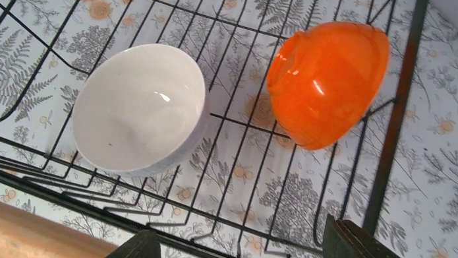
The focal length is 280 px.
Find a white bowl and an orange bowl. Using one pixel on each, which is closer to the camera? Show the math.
White bowl: at (142, 109), depth ≈ 26.6 cm
Orange bowl: at (328, 66), depth ≈ 21.0 cm
Depths: 21.0 < 26.6
Closer: orange bowl
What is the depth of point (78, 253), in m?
0.098
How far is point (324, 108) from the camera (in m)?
0.207
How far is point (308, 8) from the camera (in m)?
0.361
